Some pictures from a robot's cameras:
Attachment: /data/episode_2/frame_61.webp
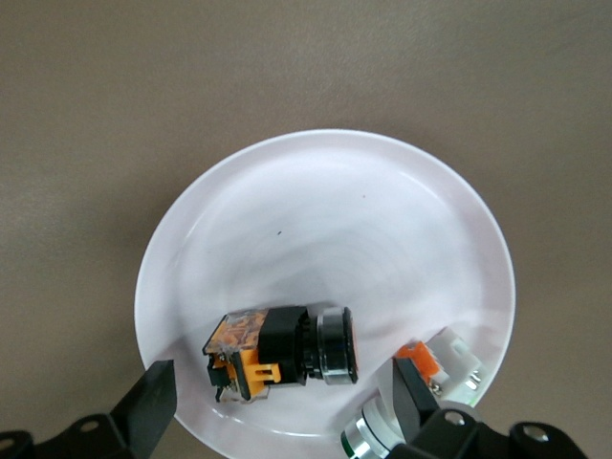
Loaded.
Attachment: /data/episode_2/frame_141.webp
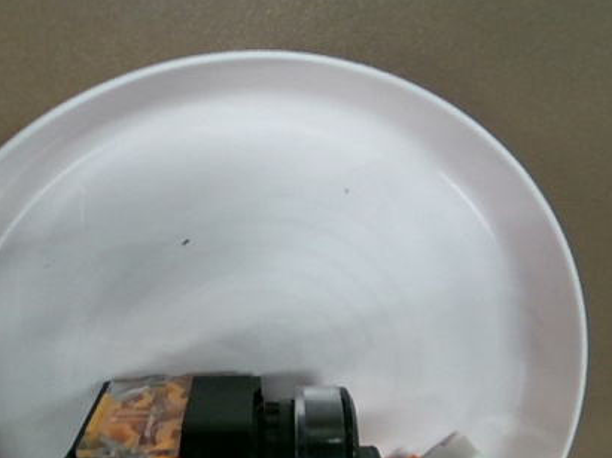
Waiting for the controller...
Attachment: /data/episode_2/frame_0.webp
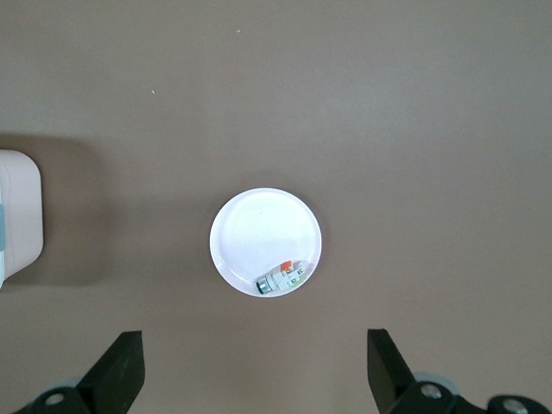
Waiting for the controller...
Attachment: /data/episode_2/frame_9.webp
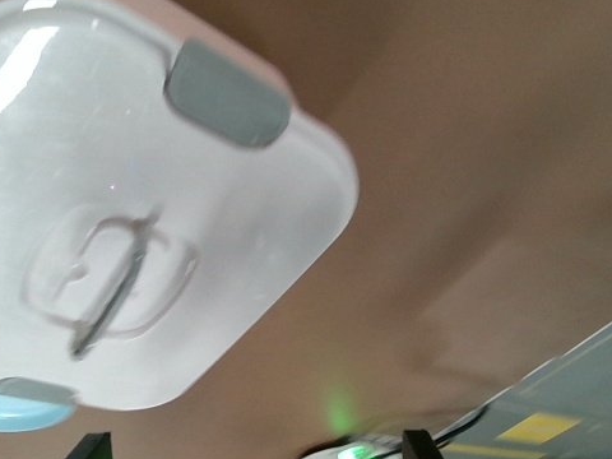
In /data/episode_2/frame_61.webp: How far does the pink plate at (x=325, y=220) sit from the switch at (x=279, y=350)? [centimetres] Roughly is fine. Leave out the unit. 6
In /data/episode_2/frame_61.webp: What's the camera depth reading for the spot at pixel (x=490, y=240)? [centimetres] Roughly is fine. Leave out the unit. 18
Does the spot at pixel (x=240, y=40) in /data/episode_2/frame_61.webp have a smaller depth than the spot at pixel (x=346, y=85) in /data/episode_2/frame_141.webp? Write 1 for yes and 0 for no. 0
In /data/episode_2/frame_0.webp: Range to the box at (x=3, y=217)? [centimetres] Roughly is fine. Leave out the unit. 51
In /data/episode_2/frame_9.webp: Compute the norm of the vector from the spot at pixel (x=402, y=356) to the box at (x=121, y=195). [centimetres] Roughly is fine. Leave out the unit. 57
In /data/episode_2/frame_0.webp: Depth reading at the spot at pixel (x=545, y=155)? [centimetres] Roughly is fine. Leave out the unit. 61
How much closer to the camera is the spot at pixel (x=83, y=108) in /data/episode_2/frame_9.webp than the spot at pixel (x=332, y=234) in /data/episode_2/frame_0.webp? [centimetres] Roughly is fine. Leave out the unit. 39
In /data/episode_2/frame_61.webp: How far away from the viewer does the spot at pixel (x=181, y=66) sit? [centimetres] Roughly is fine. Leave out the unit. 16
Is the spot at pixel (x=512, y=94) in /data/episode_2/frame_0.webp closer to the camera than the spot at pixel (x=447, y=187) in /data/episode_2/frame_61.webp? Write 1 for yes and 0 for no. 0
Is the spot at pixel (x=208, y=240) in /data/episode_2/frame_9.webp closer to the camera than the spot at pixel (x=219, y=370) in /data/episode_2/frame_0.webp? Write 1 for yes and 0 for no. 1
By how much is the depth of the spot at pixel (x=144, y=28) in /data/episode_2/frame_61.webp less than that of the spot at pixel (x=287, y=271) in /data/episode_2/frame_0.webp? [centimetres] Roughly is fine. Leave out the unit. 46
